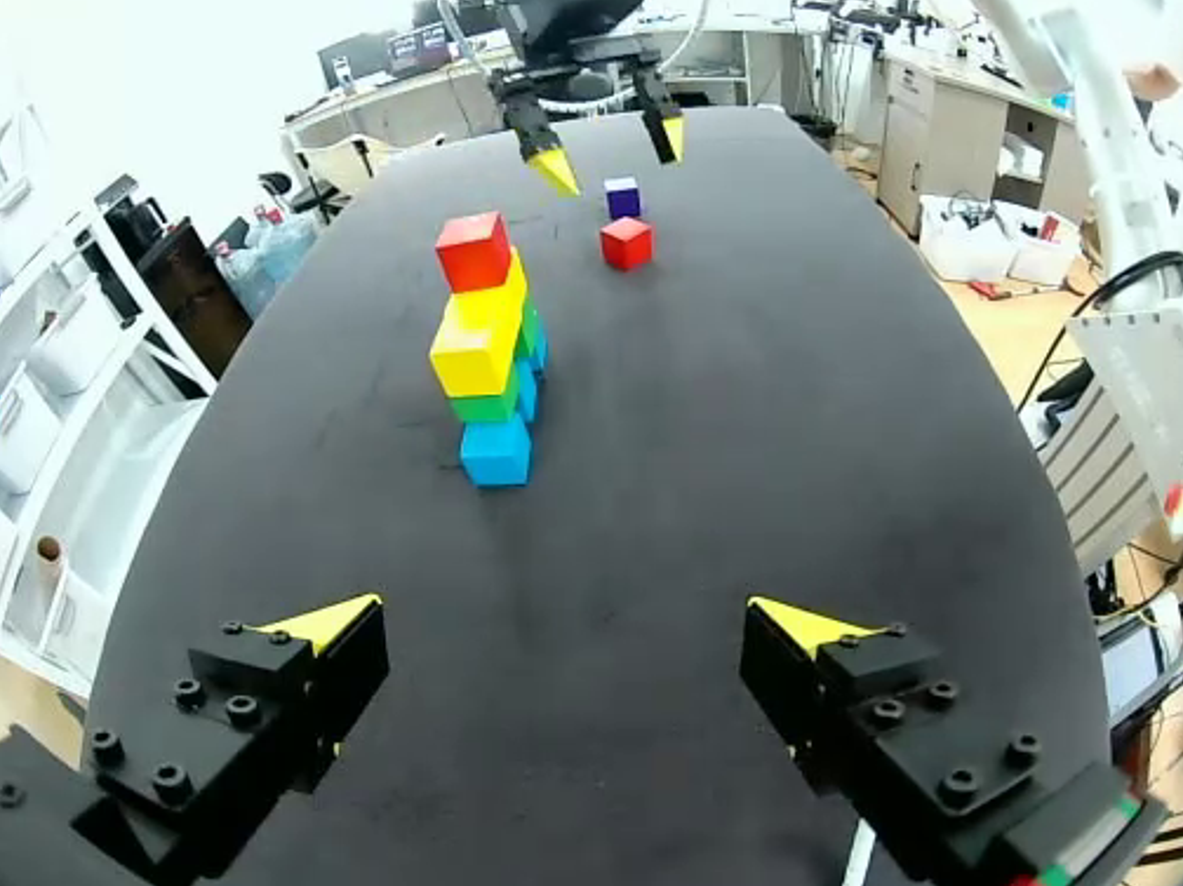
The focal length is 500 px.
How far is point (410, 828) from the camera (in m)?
0.163
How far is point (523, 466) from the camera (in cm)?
27.1
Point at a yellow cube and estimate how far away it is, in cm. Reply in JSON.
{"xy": [473, 348], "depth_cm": 22.1}
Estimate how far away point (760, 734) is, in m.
0.170
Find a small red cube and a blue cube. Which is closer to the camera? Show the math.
Small red cube: pixel (624, 238), depth ≈ 37.1 cm
Blue cube: pixel (495, 447), depth ≈ 25.9 cm
Compare the depths: 25.9 < 37.1
Answer: blue cube
